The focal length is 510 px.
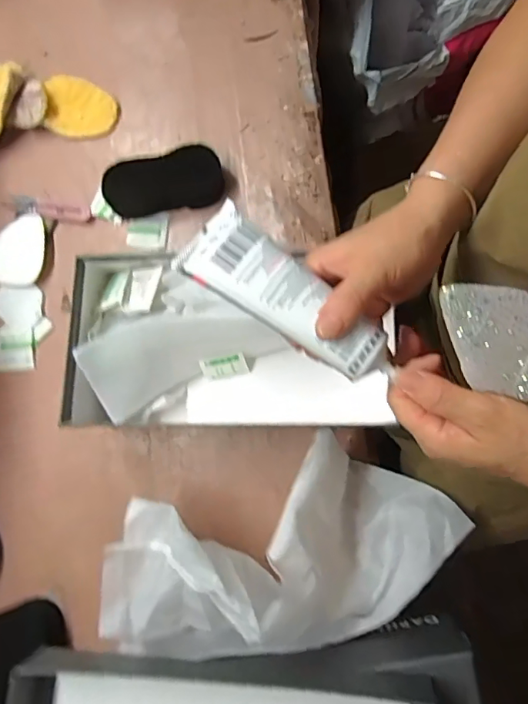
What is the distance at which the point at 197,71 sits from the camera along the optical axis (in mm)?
592

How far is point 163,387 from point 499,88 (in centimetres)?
39.4

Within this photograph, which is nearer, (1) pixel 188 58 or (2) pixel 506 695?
(1) pixel 188 58

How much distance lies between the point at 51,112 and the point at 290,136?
27.7 centimetres

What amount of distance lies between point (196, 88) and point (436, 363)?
17.98 inches

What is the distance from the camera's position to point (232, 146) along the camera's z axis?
0.570 metres

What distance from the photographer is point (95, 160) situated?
0.592 meters

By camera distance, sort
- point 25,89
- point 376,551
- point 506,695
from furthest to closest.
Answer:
point 506,695
point 25,89
point 376,551

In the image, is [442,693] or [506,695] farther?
[506,695]

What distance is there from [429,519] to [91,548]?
32.9cm

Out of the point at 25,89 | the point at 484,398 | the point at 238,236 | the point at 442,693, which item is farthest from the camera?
the point at 25,89

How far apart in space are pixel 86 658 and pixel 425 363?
0.334m

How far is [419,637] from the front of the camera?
448 mm

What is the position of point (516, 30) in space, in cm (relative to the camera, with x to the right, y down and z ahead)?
(18.7, -23.9, 33.5)

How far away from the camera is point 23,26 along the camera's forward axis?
2.054 ft

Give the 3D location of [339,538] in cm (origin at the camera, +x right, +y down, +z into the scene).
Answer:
(7.3, 17.0, 49.1)

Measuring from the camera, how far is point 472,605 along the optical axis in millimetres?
1242

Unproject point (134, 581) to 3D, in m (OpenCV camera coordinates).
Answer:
(-0.108, 0.194, 0.484)

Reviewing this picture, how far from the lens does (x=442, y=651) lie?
1.351 feet

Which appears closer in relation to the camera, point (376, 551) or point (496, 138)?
point (496, 138)

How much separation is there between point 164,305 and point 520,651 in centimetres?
120.2

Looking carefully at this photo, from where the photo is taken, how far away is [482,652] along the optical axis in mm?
1198

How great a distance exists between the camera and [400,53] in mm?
792
